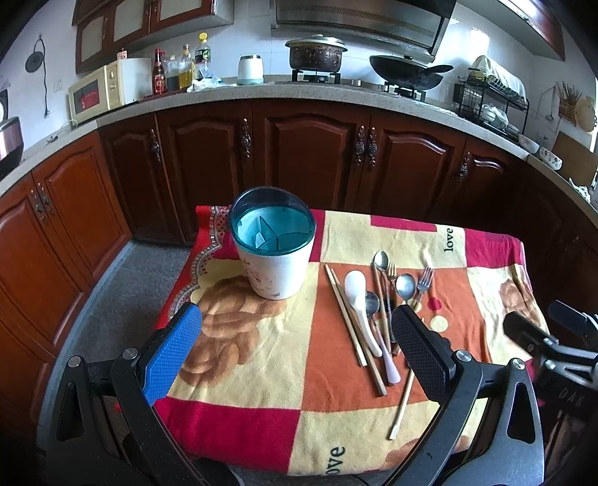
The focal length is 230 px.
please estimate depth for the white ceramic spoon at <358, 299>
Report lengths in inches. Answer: Around 13.5 in.
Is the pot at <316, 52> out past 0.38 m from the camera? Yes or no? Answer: Yes.
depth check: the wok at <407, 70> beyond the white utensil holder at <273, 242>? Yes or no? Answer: Yes.
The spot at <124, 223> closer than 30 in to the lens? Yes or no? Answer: No.
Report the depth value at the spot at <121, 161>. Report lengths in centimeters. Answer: Around 81.0 cm.
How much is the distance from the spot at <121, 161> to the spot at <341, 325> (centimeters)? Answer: Around 114.1 cm.
